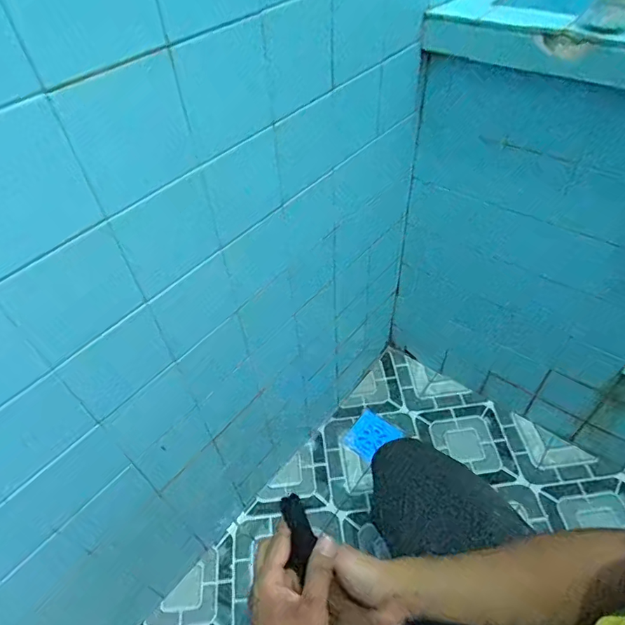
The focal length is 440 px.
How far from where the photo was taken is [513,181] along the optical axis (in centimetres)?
72.3

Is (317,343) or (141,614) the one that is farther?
(317,343)

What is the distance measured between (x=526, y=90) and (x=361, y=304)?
1.869 ft

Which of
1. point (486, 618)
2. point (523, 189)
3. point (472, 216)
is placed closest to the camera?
point (486, 618)

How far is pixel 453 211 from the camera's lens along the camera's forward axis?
32.74 inches

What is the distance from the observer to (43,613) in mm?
800

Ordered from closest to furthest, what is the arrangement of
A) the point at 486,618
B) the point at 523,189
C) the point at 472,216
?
1. the point at 486,618
2. the point at 523,189
3. the point at 472,216

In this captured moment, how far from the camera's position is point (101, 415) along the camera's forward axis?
0.930 metres

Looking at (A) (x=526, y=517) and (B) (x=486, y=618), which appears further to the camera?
(A) (x=526, y=517)

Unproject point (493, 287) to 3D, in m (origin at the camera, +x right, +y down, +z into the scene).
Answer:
(0.374, -0.051, 0.915)

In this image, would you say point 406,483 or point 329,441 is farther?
point 329,441

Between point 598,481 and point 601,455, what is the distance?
7.8cm

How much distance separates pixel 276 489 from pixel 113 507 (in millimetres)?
333

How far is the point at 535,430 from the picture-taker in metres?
1.014

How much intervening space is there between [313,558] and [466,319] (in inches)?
28.20

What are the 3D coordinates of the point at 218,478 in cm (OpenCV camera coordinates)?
(-20.5, 36.5, 97.2)

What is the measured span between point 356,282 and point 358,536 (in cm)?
54.4

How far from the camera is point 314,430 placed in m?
1.048

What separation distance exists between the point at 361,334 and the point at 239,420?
1.177ft

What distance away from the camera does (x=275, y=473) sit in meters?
0.995

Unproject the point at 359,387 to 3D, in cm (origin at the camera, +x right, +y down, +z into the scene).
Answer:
(12.0, 19.1, 112.3)

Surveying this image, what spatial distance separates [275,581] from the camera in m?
0.421

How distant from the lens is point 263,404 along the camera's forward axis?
1040mm
